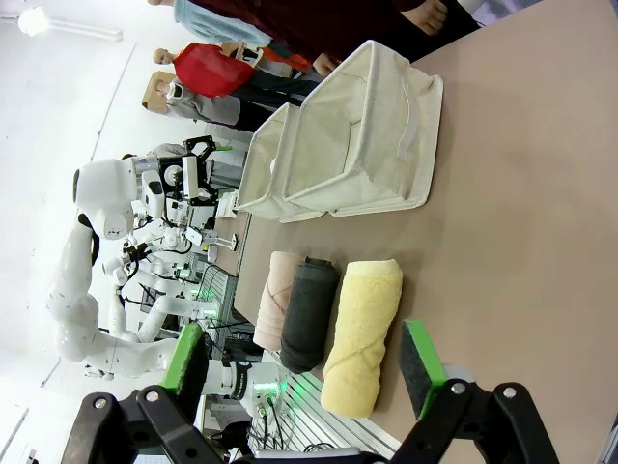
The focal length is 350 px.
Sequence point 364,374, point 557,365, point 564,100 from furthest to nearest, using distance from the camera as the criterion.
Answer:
1. point 364,374
2. point 564,100
3. point 557,365

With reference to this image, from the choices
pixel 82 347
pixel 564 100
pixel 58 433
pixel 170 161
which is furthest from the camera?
pixel 58 433

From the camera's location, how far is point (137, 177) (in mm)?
600

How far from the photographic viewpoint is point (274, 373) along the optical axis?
1.058 metres

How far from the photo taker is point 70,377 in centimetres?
329.9

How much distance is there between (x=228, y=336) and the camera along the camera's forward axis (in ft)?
6.996

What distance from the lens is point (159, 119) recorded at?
13.389 ft

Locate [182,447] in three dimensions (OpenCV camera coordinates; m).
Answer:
(-0.032, 0.052, 0.073)

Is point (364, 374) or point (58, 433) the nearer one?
point (364, 374)

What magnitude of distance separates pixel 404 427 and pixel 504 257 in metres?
0.253

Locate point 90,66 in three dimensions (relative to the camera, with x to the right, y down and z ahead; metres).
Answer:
(-2.922, -2.299, 3.635)

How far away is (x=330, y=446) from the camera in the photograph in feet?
2.484

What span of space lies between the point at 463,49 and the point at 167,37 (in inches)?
181.06

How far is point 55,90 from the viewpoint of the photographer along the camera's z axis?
11.293 ft

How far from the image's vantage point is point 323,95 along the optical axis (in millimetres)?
643

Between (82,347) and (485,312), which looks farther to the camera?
(82,347)

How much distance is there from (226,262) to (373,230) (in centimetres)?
179.7

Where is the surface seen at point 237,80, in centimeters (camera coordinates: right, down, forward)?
(-59.8, -130.0, 265.2)

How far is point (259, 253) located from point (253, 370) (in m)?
0.379

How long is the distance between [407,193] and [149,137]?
4.347m

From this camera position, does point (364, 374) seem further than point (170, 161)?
No

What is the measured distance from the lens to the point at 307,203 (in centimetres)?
61.9

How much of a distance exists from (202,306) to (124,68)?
12.052 ft
